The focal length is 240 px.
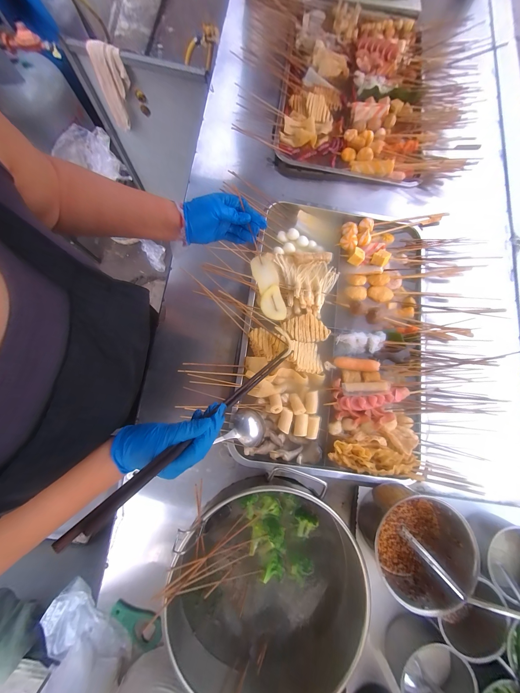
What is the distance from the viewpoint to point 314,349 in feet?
1.65

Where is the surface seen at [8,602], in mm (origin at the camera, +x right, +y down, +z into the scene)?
(-500, 510, 472)

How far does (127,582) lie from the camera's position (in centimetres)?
43.5

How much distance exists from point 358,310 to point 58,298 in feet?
1.65

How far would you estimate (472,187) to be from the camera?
569mm

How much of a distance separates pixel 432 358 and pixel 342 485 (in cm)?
32.2

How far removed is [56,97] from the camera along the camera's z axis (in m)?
1.02

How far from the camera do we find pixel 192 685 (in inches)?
13.15

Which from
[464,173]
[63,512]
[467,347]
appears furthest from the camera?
[464,173]

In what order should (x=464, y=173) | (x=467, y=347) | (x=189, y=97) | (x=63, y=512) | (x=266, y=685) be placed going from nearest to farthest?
(x=63, y=512)
(x=266, y=685)
(x=467, y=347)
(x=464, y=173)
(x=189, y=97)

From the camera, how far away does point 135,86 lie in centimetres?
76.4

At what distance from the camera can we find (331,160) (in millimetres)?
587

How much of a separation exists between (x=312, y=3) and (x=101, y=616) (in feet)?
4.97

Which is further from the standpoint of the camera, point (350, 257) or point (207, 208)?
point (350, 257)

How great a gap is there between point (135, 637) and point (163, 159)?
55.15 inches

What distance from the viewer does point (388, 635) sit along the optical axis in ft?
1.34

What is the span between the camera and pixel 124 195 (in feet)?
1.15

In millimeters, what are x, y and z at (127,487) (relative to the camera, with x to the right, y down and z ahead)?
(-133, 143, 240)

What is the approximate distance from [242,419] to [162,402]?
0.17 meters

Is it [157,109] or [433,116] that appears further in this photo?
[157,109]

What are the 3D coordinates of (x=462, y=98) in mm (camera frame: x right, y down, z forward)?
(507, -622, 594)

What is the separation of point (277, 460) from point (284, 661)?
30.0 centimetres
